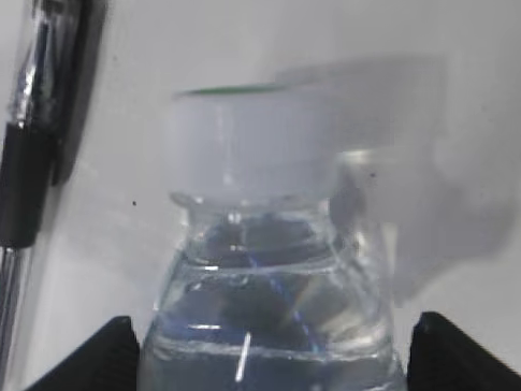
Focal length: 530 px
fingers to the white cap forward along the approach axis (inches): 1.0
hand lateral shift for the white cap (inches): left 0.1
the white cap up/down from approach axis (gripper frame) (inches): up 1.4
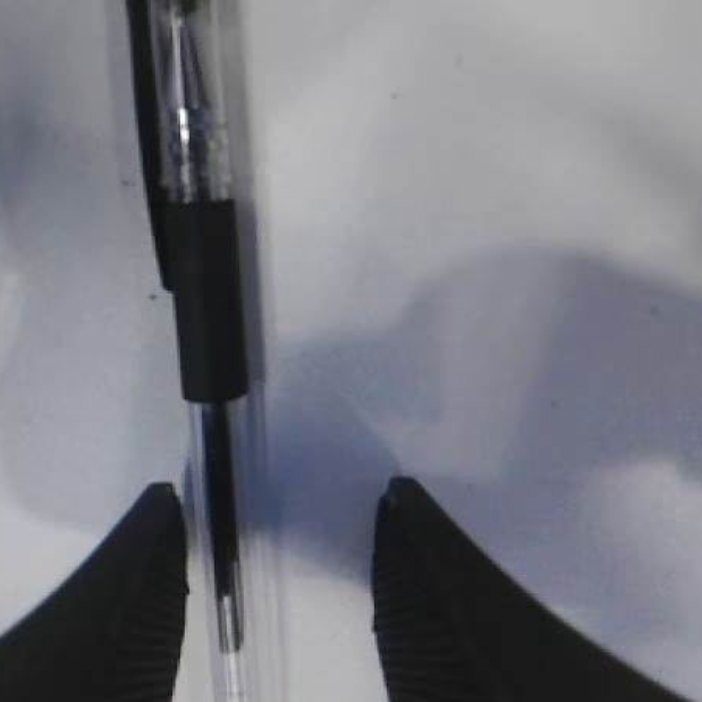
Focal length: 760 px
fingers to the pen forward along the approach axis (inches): 0.7
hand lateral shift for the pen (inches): left 0.5
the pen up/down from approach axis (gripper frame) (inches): up 2.7
